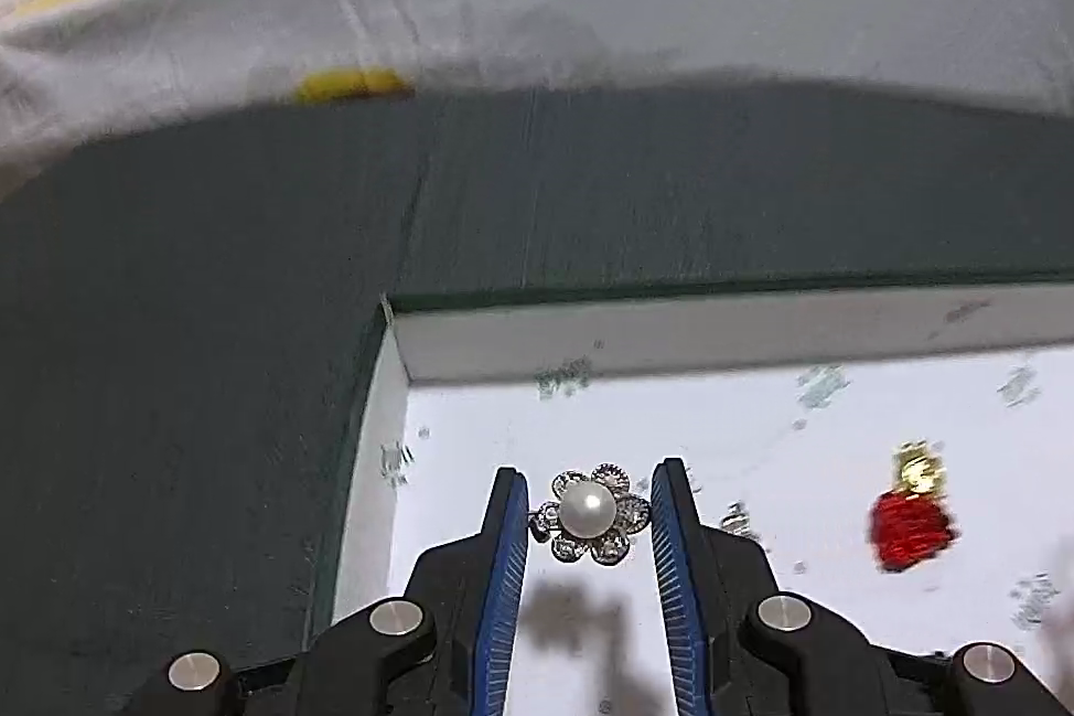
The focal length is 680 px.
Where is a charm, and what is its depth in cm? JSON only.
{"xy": [597, 514], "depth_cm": 13.0}
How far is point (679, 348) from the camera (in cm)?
19.4
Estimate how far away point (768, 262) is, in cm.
26.1
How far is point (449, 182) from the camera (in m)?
0.30
